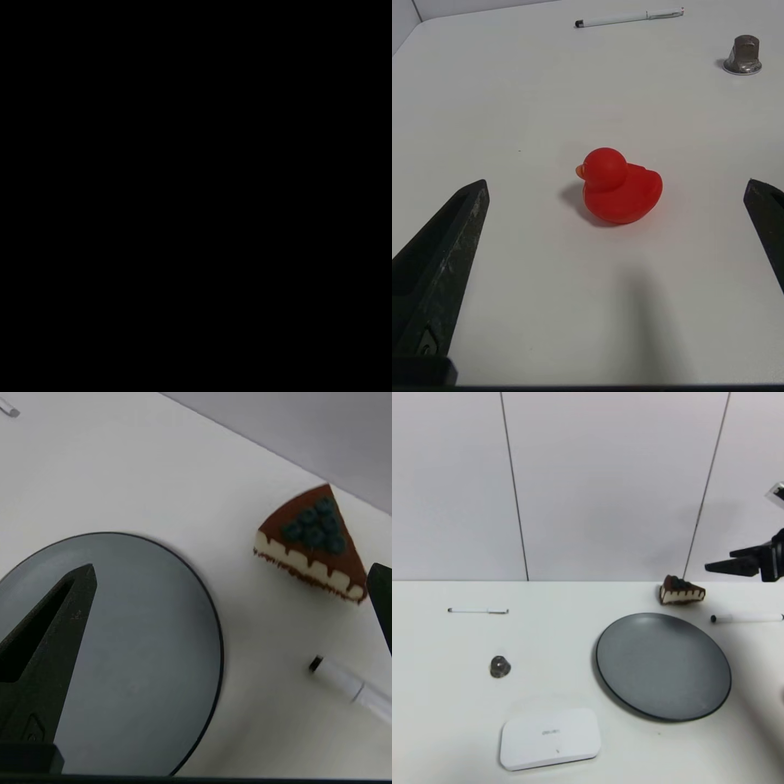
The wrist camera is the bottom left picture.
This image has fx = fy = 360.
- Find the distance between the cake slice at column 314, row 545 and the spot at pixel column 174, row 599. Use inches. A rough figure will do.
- 5 inches.
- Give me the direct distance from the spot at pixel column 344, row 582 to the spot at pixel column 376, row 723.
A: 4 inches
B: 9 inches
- A
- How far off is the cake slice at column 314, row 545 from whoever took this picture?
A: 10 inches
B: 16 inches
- A
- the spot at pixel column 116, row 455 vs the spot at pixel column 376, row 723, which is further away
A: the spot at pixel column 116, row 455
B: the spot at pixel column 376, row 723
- A
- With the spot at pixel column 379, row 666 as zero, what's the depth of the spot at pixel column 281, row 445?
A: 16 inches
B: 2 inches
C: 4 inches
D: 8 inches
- B
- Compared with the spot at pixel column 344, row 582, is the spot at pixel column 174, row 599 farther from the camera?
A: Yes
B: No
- A
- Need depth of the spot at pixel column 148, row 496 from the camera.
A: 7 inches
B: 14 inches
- B
